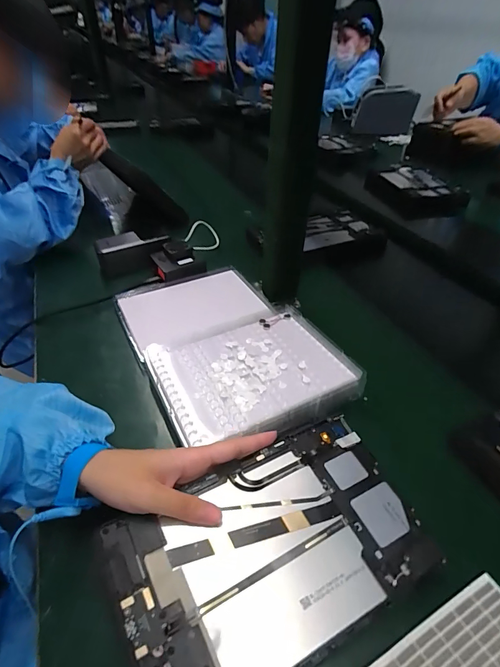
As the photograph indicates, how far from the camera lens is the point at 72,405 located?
1.046 ft

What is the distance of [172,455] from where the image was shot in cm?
26.9

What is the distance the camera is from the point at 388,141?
1441 millimetres

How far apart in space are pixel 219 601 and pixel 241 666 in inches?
1.55

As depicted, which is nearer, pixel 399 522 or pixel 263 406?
pixel 399 522

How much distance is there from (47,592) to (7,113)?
913 millimetres

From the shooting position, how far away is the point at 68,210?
66.9 centimetres

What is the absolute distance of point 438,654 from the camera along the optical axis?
23.0cm

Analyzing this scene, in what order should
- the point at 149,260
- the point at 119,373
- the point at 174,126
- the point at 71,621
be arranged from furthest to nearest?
the point at 174,126
the point at 149,260
the point at 119,373
the point at 71,621

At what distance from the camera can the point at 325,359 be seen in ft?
1.391

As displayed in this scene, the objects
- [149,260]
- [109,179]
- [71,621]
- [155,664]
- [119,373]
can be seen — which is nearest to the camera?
[155,664]

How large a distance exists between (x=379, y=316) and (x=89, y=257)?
64.4 centimetres

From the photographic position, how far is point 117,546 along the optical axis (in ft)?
0.791

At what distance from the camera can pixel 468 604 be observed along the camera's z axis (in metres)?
0.256

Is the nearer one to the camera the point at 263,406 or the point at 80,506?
the point at 80,506

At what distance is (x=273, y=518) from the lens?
27.0 cm

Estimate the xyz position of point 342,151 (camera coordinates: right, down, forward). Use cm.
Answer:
(29.9, -57.9, 126.9)

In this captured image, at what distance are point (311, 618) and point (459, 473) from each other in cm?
20.0

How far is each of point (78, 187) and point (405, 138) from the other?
4.003 feet

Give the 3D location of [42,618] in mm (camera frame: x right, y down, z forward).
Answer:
(-161, 222, 236)

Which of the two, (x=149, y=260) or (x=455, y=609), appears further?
(x=149, y=260)

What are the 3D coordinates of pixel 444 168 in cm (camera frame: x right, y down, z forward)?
(59.8, -49.2, 120.5)

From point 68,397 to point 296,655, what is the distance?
0.907 ft
